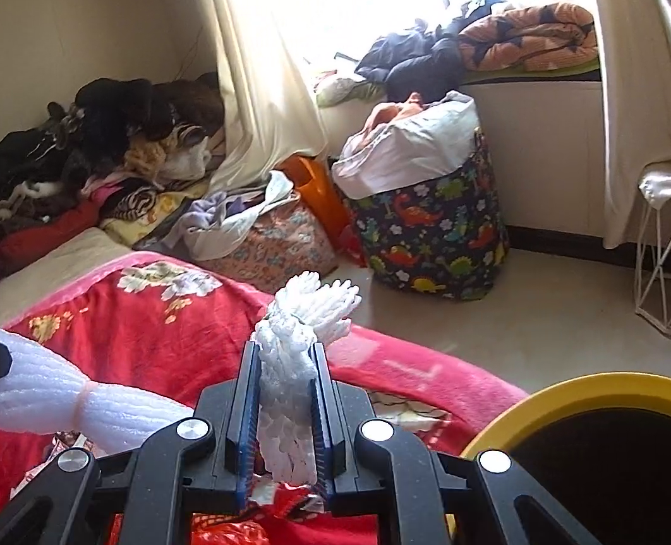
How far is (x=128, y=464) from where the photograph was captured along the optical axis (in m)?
0.068

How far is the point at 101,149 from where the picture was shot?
4.779 ft

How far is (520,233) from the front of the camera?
1.385 metres

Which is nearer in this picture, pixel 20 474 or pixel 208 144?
pixel 20 474

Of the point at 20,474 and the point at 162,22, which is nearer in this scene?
the point at 20,474

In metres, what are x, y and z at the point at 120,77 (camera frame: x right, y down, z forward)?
(-1.367, -1.285, 2.014)

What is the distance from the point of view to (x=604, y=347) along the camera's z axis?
35.40 inches

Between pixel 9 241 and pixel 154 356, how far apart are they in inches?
51.81

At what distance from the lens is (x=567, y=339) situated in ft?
3.215

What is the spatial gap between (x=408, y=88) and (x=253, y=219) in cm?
77.1

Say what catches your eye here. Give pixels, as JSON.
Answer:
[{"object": "yellow-rimmed bin", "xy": [622, 388]}]

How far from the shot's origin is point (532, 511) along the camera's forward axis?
5.9 centimetres

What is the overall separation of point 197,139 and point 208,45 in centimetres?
69.2

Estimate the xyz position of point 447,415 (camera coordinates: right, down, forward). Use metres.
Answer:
(0.092, 0.114, 0.289)

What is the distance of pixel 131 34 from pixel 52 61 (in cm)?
58.1

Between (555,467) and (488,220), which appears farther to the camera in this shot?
(488,220)

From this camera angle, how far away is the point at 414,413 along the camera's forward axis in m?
0.294

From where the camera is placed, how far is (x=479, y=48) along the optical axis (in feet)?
3.783
